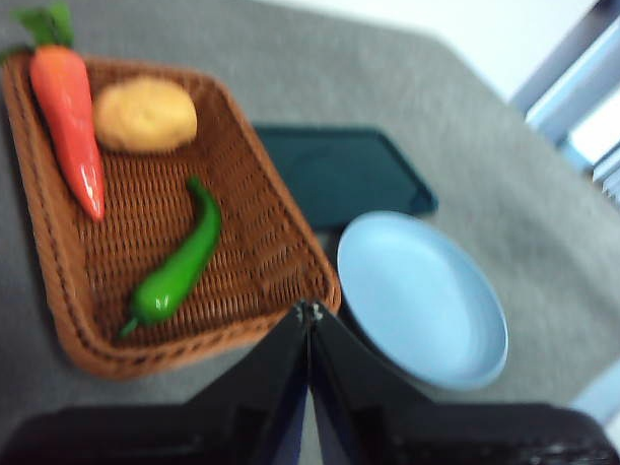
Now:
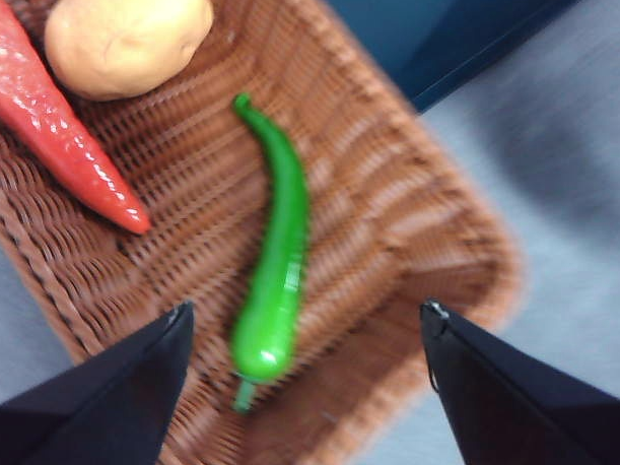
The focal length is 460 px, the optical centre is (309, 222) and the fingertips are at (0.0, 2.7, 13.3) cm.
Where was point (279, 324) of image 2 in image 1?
[174, 289]
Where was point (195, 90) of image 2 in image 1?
[166, 166]
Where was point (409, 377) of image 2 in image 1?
[257, 328]
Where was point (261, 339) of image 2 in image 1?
[159, 291]
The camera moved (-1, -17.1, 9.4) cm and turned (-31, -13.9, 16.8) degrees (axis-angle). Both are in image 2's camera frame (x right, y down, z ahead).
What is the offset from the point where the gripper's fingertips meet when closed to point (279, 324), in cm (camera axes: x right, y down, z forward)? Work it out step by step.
Match in image 1: (174, 289)
Lens distortion: small
With the camera's turn undone = (174, 289) rotated by (31, 13.9, -16.8) degrees = (274, 56)
Disparity in y = 56 - 324 = -268 px
Pixels from centre = 56 - 222 = -166 px
Depth = (focal length * move down - pixels from centre * move ahead) / disparity = (460 * (-17.1) - (-166) * 9.4) / (-268) = (-7866 - (-1560.4)) / (-268) = -6305.6 / (-268) = 23.5 cm
Right of the camera = (x - centre x) * depth / focal length = (279 - 309) * 23.5 / 460 = -1.5 cm
Down from the camera = (y - centre y) * depth / focal length = (324 - 222) * 23.5 / 460 = 5.2 cm
Offset = (right, down, depth) - fingertips = (-1.5, 5.2, 23.5) - (0.0, 2.7, 13.3) = (-1.5, 2.5, 10.2) cm
Between the fingers? no
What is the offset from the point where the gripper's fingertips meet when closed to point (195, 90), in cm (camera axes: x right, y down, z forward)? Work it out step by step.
Match in image 1: (166, 166)
Lens distortion: small
With the camera's turn undone = (166, 166) rotated by (31, 13.9, -16.8) degrees = (213, -81)
Disparity in y = -81 - 90 = -171 px
Pixels from centre = -81 - 222 = -303 px
Depth = (focal length * move down - pixels from centre * move ahead) / disparity = (460 * (-17.1) - (-303) * 9.4) / (-171) = (-7866 - (-2848.2)) / (-171) = -5017.8 / (-171) = 29.3 cm
Right of the camera = (x - centre x) * depth / focal length = (195 - 309) * 29.3 / 460 = -7.3 cm
Down from the camera = (y - centre y) * depth / focal length = (90 - 222) * 29.3 / 460 = -8.4 cm
Offset = (right, down, depth) - fingertips = (-7.3, -8.4, 29.3) - (0.0, 2.7, 13.3) = (-7.3, -11.1, 16.0) cm
Between the fingers? no
